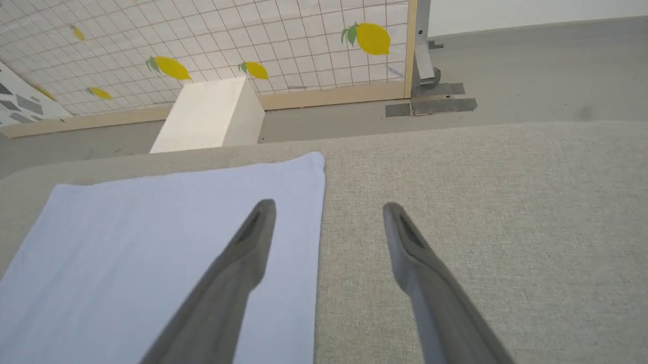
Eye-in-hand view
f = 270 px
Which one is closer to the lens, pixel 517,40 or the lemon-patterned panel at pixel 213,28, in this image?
the lemon-patterned panel at pixel 213,28

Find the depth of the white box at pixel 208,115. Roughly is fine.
76 cm

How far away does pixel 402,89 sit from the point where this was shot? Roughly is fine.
82 cm

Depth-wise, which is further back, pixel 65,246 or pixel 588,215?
pixel 65,246

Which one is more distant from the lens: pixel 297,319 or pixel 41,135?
pixel 41,135

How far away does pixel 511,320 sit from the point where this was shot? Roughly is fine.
20 cm

